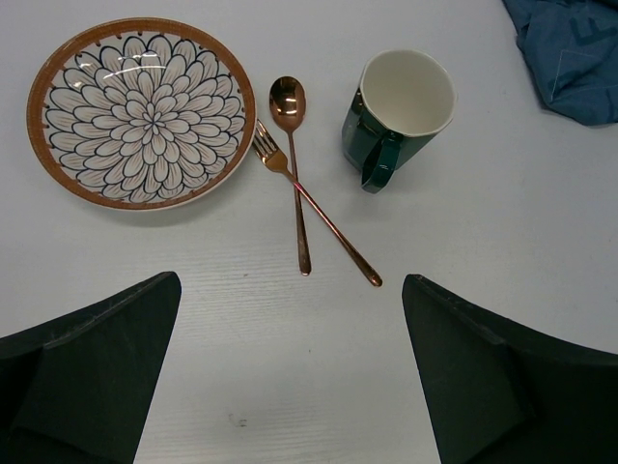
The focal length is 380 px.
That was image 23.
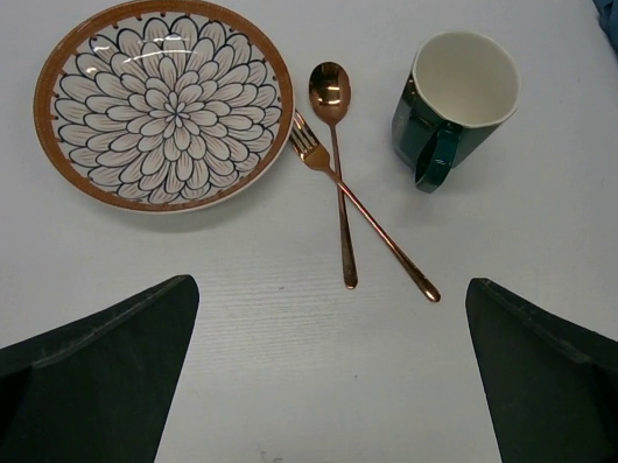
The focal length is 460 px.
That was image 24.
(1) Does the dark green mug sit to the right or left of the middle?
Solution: right
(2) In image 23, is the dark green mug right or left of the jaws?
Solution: right
